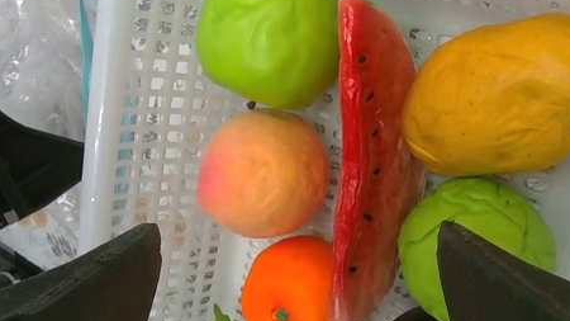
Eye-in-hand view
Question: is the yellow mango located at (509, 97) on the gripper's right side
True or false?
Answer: True.

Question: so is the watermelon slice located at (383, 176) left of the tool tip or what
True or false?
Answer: False.

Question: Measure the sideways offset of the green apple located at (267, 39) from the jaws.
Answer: In the left-right direction, the green apple located at (267, 39) is displaced from the claw by 1.6 cm left.

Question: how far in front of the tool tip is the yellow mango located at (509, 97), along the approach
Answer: Along the gripper's pointing direction, the yellow mango located at (509, 97) lies ahead of the fingertips by 6.1 cm.

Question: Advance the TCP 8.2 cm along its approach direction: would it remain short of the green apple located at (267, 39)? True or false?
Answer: True.

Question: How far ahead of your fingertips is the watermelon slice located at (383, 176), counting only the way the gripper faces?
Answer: The watermelon slice located at (383, 176) lies ahead of the gripper tips, along the gripper axis, by 7.0 cm.

